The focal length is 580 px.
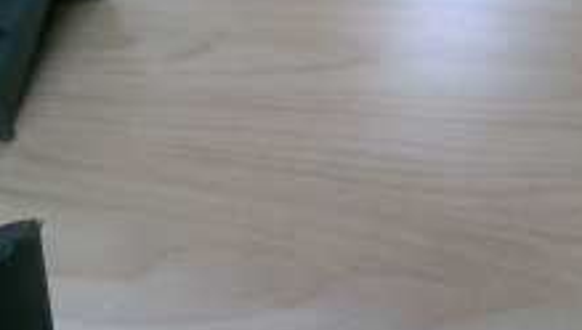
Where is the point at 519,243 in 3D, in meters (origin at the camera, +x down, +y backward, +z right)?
(0.024, -0.174, 0.069)

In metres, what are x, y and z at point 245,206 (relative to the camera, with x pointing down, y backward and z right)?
(0.014, -0.189, -0.015)

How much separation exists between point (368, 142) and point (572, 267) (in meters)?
0.076

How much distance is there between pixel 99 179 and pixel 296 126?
0.235 feet

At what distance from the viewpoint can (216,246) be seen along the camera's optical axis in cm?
18.0

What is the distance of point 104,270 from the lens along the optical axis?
0.580 feet

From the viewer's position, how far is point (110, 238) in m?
0.184

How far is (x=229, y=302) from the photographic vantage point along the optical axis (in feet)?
0.549

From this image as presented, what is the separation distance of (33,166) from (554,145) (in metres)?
0.182

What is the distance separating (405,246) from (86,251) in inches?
3.94

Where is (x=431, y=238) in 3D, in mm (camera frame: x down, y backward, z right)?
(23, -177, 43)

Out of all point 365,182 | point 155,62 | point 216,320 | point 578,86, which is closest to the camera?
point 216,320

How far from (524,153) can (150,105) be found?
136 mm

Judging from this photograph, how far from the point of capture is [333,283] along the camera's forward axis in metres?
0.169

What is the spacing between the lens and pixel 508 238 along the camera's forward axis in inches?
6.91

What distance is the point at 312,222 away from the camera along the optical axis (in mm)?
183

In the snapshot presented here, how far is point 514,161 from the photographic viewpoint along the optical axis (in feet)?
0.638

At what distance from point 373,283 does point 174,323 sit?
5.9 centimetres

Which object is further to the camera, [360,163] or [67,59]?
[67,59]

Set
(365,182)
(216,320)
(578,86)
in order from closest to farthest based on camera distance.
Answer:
(216,320), (365,182), (578,86)

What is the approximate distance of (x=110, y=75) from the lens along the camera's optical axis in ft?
0.767

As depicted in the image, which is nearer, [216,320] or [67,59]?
[216,320]
